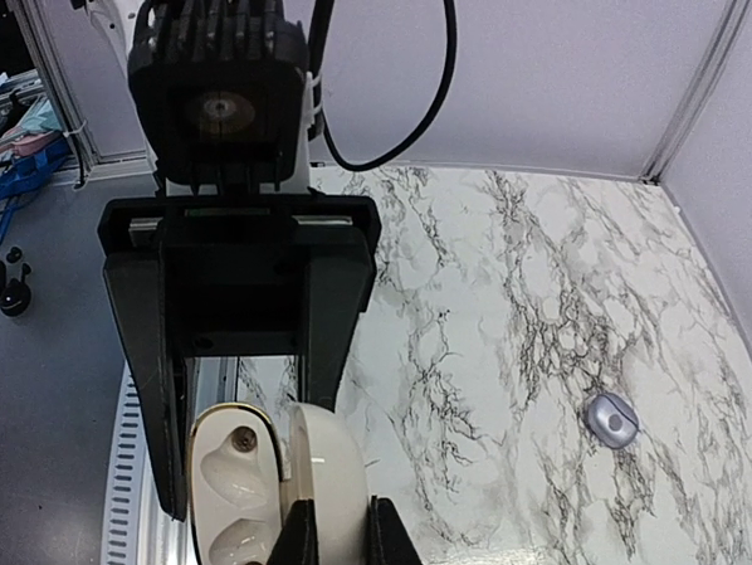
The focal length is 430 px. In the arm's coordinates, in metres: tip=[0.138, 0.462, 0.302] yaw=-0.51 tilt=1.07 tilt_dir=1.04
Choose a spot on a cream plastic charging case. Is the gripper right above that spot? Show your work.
Cream plastic charging case: at (242, 500)
Spot straight below the gripper: (332, 553)
Gap right in the picture ≈ -0.025 m
Gap up in the picture ≈ 0.003 m
Picture right, in the arm's axes = (cos(yaw), sin(yaw)) = (cos(-0.51), sin(-0.51)) = (0.873, -0.488)
Picture up, in the arm's axes = (-sin(yaw), cos(yaw)) = (0.488, 0.873)
Move = gap right × picture right + gap up × picture up = -0.025 × (0.873, -0.488) + 0.003 × (0.488, 0.873) = (-0.020, 0.015) m
Target = tip + move = (0.138, 0.462) + (-0.020, 0.015) = (0.118, 0.477) m
Distance to move = √((-0.020)² + 0.015²) = 0.025 m
Lined up (within 0.02 m)? 0.025 ≥ 0.02, so no
